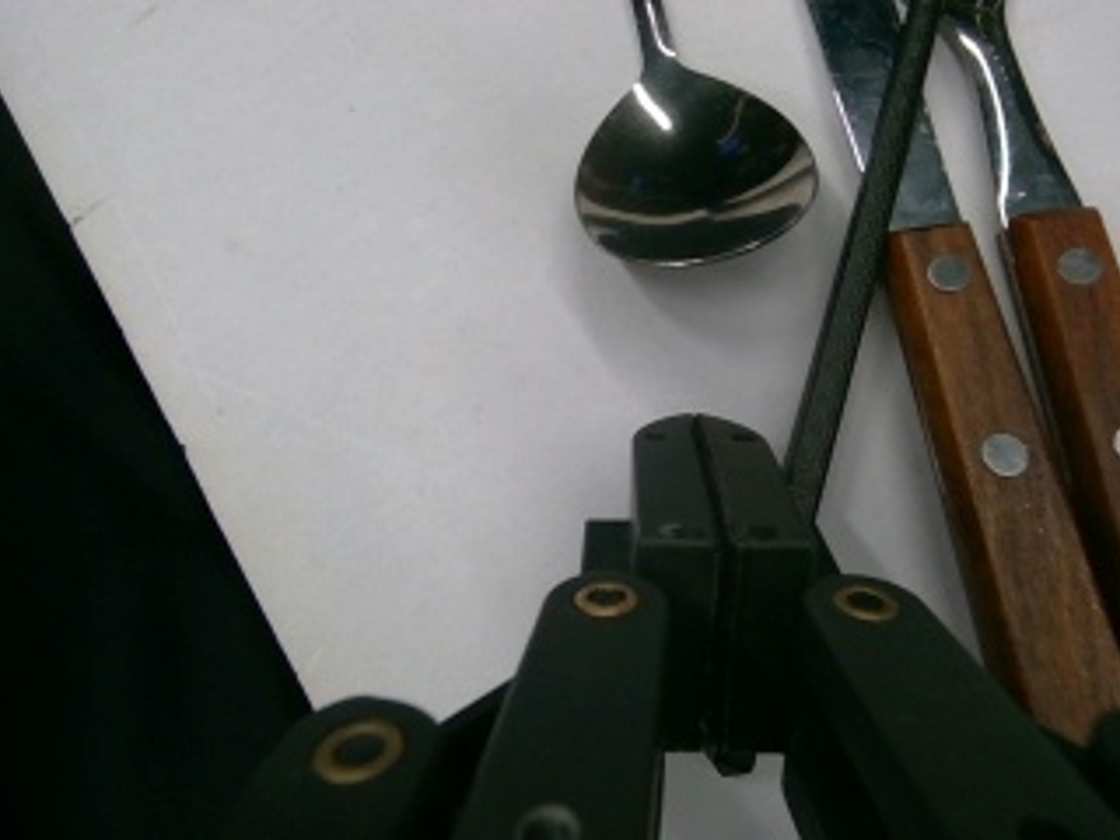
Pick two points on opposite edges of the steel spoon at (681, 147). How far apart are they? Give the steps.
True size ≈ 3.3 cm
Endpoints: (597, 240), (736, 88)
Size in the image = √((736 − 597)² + (240 − 88)²) = 206 px
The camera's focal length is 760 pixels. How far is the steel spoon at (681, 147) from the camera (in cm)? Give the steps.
Distance from the camera = focal length × true size / size in the image = 760 × 3.3 / 206 = 12.2 cm
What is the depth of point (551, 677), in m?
0.057
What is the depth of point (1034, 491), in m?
0.097
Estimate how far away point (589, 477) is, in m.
0.114
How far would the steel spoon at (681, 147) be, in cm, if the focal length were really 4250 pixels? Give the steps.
Distance from the camera = focal length × true size / size in the image = 4250 × 3.3 / 206 = 68.1 cm
